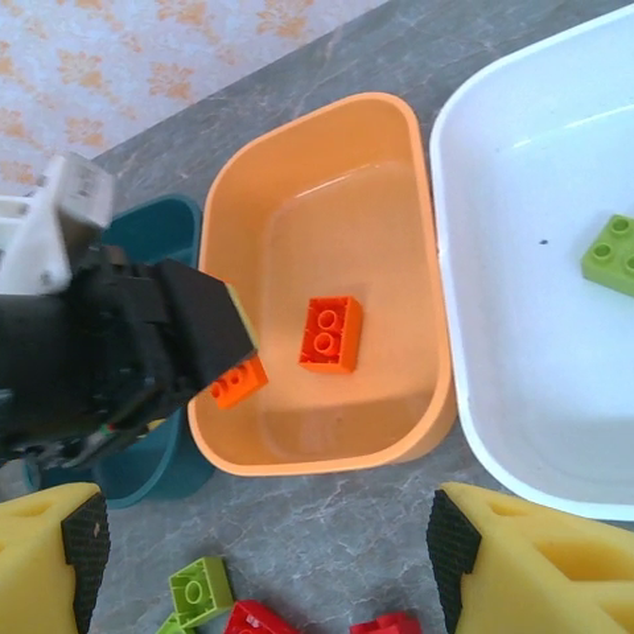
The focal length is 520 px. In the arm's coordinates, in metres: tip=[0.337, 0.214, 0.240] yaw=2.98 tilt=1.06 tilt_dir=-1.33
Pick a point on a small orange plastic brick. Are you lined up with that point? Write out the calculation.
Small orange plastic brick: pixel (334, 317)
Going straight down, the gripper lands at: (521, 553)
Error right in the picture: about -0.082 m
Error up in the picture: about 0.146 m
Picture right, in the arm's axes = (cos(yaw), sin(yaw)) = (cos(2.98), sin(2.98)) = (-0.987, 0.161)
Picture up, in the arm's axes = (-sin(yaw), cos(yaw)) = (-0.161, -0.987)
Move = error right * picture right + error up * picture up = -0.082 * (-0.987, 0.161) + 0.146 * (-0.161, -0.987) = (0.057, -0.157) m
Goal = tip + move = (0.337, 0.214) + (0.057, -0.157) = (0.394, 0.057) m
Distance to move = sqrt(0.057^2 + (-0.157)^2) = 0.167 m
Lined up (within 0.02 m)? 0.167 >= 0.02, so no
